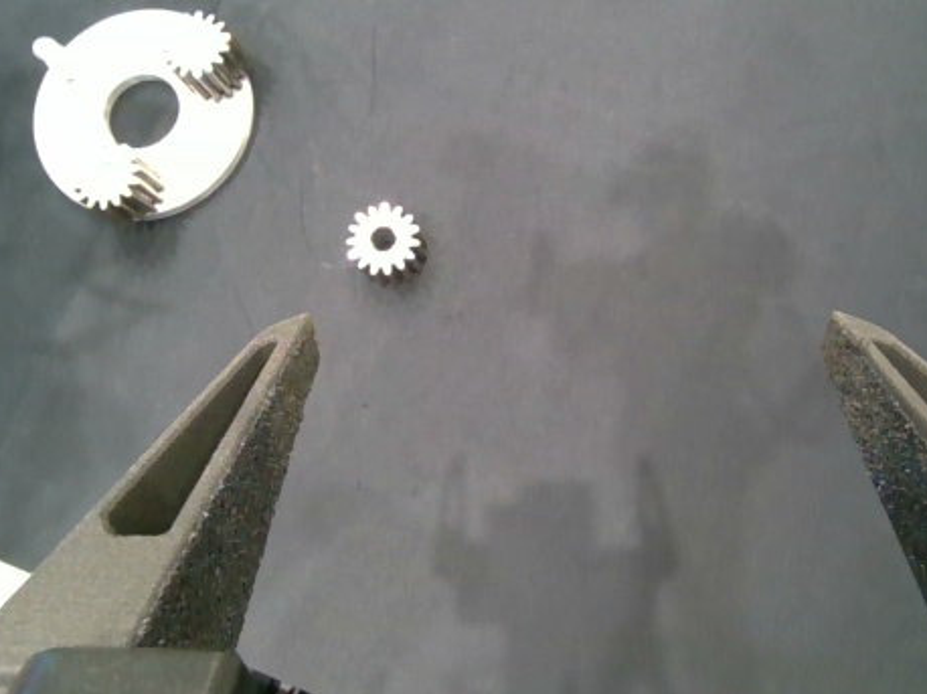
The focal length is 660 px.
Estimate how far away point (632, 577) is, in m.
0.364
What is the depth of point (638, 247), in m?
0.390
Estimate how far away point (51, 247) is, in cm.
40.8
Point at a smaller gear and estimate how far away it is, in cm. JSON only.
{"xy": [120, 189], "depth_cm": 38.5}
